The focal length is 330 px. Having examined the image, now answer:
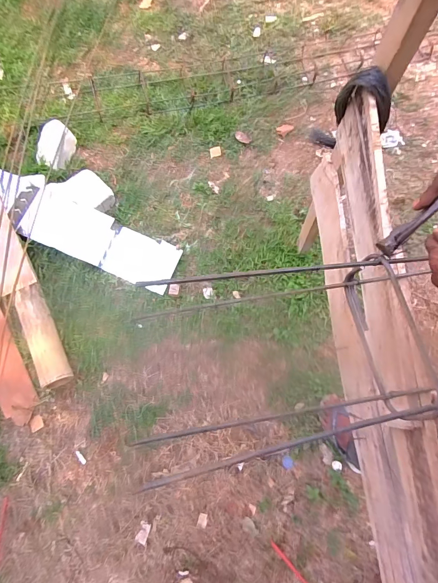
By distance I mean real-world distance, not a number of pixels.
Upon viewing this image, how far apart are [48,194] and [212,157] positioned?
27.79 inches

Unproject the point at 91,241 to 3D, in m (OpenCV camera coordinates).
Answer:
(-0.498, -0.197, 1.307)

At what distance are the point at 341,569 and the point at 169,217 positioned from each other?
1335 millimetres

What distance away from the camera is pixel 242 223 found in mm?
1370

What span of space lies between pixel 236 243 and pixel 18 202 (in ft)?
2.751

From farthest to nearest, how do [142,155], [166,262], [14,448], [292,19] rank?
[292,19]
[142,155]
[166,262]
[14,448]

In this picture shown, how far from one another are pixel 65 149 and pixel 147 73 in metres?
0.574

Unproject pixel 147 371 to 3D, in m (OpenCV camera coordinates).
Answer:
(-0.251, 0.281, 1.165)

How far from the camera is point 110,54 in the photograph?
65.34 inches

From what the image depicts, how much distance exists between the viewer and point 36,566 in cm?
95.3

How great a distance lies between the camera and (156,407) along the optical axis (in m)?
1.117

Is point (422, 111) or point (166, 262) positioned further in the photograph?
point (422, 111)

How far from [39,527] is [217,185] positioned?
1.351 m

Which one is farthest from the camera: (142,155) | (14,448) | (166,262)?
(142,155)

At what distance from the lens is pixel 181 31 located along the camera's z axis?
1750 millimetres

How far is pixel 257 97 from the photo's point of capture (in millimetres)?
1616

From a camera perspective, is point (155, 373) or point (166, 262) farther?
point (166, 262)

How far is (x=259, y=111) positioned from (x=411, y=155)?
2.390ft

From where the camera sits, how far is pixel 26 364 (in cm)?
115.0

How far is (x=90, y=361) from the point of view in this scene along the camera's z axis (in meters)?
1.168

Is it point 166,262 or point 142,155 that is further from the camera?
point 142,155

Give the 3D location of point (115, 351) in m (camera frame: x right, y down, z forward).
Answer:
(-0.373, 0.215, 1.197)

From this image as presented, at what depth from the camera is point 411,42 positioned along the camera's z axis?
49.1 cm
